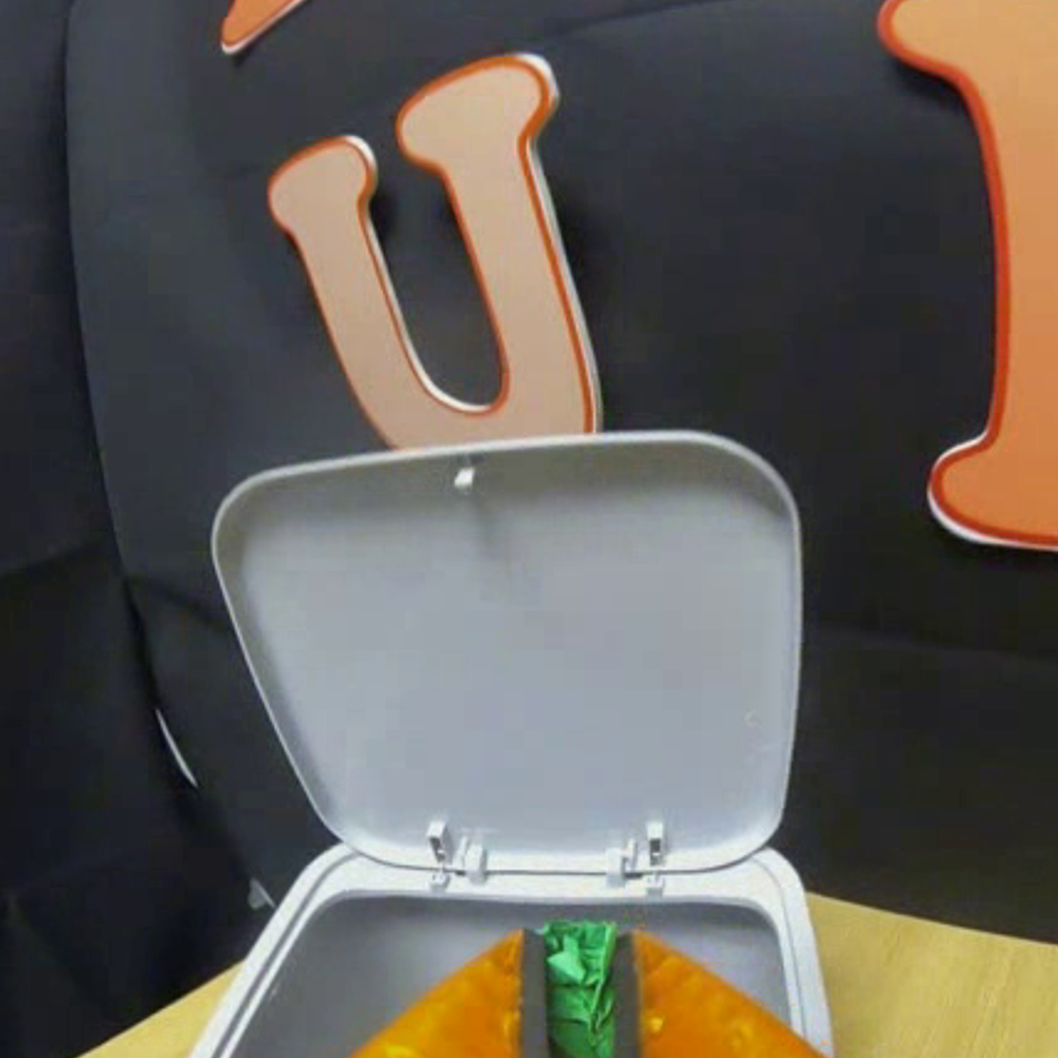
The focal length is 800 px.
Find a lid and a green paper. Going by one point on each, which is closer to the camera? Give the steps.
Lid: at (505, 599), depth ≈ 23.2 cm
Green paper: at (582, 1051), depth ≈ 11.3 cm
Compare the depths: 11.3 < 23.2
Closer to the camera: green paper
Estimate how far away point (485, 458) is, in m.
0.201
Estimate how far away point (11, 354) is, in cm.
65.0
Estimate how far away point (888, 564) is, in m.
0.382
